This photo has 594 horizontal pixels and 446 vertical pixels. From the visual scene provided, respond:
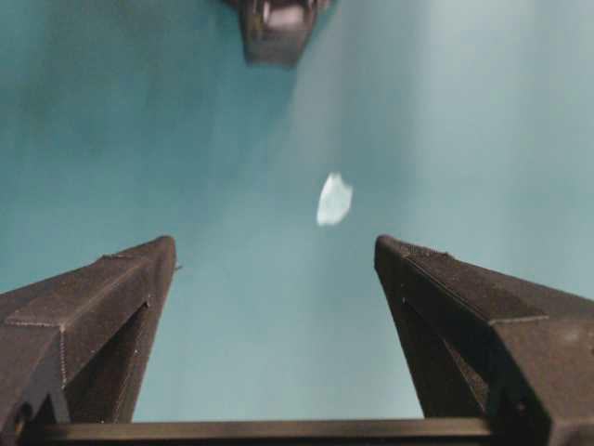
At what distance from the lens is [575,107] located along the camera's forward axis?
237 mm

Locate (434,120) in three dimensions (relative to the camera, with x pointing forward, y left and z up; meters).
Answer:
(0.234, -0.059, 0.039)

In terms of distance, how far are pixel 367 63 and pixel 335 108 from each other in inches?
0.87

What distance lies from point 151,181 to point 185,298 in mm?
47

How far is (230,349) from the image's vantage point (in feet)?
0.74

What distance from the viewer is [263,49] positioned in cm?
17.0

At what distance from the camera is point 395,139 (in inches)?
9.17

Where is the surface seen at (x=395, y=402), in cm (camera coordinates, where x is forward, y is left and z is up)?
(22.8, -4.2, -7.1)

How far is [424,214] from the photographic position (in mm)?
232

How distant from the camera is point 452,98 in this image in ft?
0.77

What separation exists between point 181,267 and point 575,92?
0.565ft

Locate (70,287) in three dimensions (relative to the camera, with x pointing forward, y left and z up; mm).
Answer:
(113, 41, -13)

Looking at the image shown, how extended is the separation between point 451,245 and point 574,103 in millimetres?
77

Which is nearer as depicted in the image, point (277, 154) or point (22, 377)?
point (22, 377)

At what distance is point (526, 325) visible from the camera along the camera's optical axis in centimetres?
9.5

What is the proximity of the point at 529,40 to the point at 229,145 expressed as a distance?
0.13m

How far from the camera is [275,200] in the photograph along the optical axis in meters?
0.23

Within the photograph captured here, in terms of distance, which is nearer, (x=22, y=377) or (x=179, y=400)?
(x=22, y=377)

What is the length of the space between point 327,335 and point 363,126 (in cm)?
8.3

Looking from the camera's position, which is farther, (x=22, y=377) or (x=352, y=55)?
(x=352, y=55)

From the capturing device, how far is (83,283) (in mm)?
115
